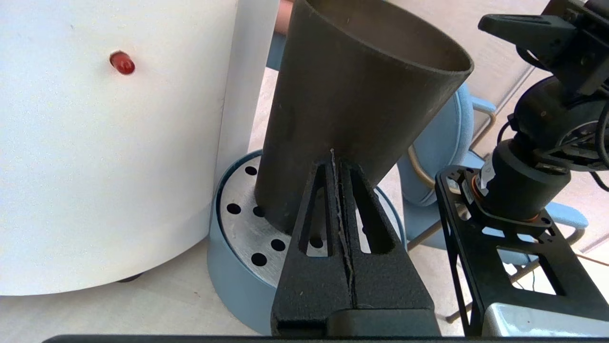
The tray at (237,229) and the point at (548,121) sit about 32.7 cm from each other.
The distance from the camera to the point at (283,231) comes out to 18.6 cm.
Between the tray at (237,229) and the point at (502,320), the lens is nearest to the tray at (237,229).
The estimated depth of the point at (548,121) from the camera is 31.1 cm.
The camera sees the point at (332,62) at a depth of 11.5 cm.
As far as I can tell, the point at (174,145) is 14.3 cm from the camera.
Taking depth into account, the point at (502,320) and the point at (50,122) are 36.3 cm apart.
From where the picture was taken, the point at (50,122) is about 11.0 cm away.
